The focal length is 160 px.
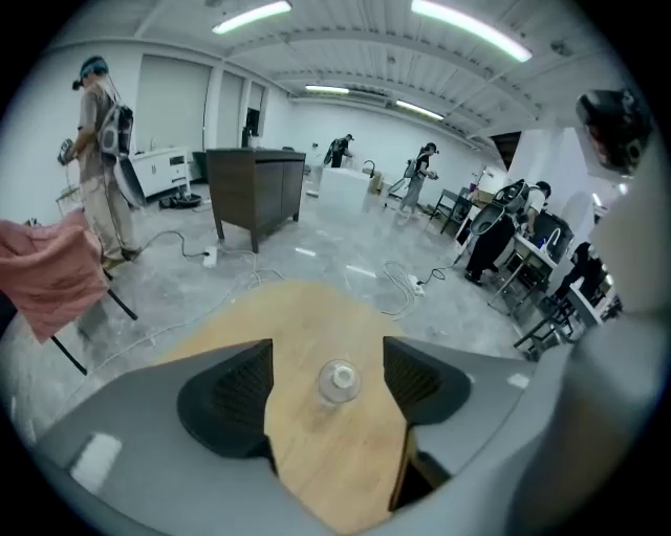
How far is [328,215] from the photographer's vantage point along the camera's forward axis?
85.81 inches

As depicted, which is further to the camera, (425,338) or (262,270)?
(262,270)

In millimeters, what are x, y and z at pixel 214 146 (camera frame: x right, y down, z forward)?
(-2647, -2712, 2525)

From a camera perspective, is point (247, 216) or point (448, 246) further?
point (448, 246)

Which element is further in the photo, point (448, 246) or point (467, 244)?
point (448, 246)

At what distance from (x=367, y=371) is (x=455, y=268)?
2.209 metres

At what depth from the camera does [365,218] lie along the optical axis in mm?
2430

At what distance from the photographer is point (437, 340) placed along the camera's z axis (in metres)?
0.902

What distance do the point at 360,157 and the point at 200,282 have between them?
5578 mm

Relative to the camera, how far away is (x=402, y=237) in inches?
85.47

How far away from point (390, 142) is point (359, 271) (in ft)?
16.705

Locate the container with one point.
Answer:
[338, 381]

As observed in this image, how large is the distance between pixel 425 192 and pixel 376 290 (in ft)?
17.255

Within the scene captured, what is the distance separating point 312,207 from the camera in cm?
231.0

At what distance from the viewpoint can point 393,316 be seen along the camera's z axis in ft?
3.303

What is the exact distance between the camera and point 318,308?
0.394 meters

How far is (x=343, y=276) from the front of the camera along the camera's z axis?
1.217 meters

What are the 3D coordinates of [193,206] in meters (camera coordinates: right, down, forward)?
(-1.899, -0.819, 1.671)
